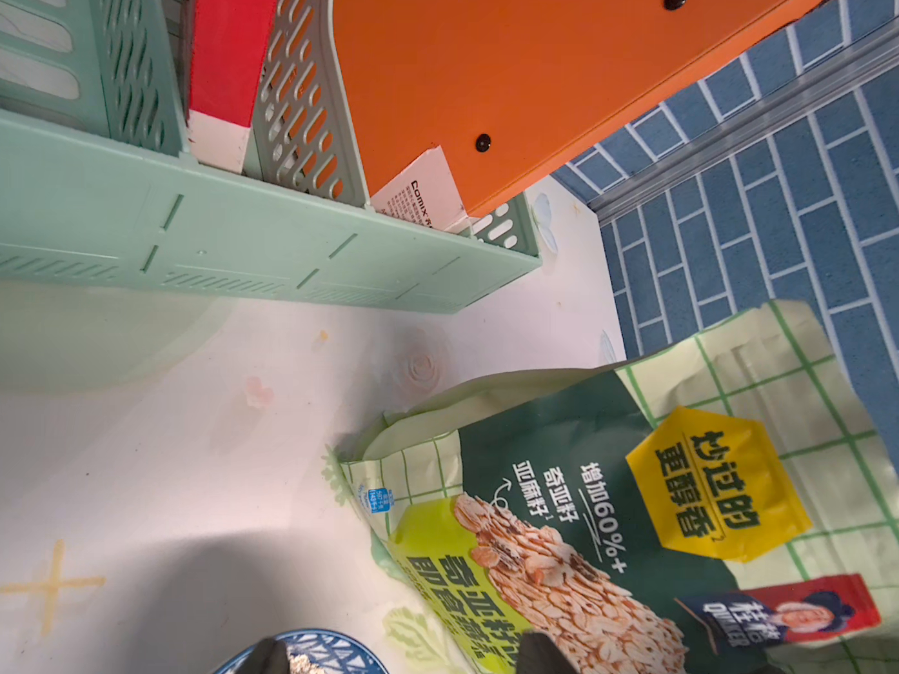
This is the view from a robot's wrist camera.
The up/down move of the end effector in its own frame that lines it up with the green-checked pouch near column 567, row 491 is 0.027 metres down.
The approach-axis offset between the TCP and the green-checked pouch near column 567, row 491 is 0.081 metres.
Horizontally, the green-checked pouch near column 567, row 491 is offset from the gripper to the right.
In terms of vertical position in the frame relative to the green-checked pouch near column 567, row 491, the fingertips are further down.
